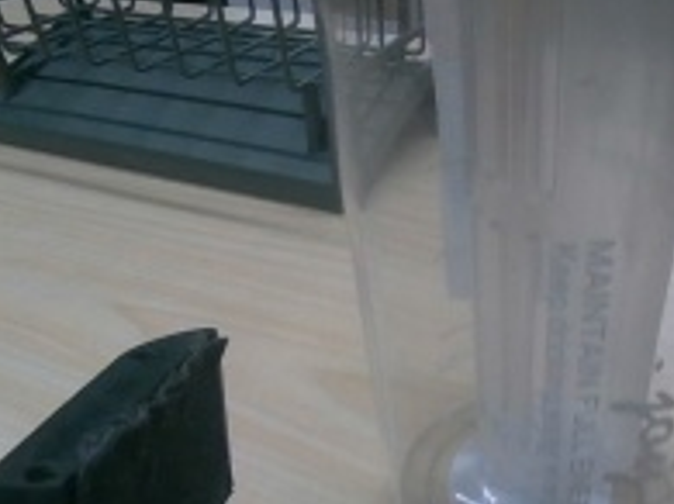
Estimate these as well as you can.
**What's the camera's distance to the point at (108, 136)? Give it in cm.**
approximately 37.3cm

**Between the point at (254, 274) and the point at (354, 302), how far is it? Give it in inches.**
approximately 1.7in

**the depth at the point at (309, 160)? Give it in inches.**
approximately 12.6in

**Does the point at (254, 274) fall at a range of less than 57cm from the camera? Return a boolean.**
true

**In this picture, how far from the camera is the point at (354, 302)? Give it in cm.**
approximately 25.9cm

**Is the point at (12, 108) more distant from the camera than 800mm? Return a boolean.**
false

